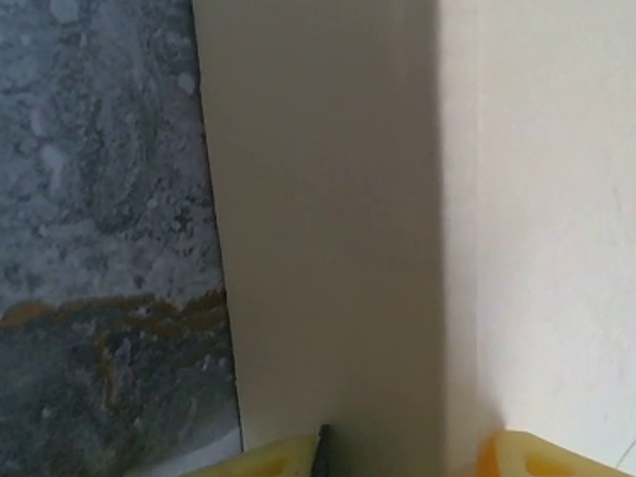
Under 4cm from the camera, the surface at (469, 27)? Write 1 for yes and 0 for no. 0
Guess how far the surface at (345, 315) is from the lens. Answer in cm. I'd estimate 8.2cm.
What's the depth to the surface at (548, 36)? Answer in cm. Somewhere near 8.0cm.
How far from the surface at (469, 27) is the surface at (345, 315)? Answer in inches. I'd say 1.4in.
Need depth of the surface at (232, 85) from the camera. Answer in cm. Depth: 8.7cm.
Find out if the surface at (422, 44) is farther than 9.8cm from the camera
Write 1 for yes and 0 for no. 0
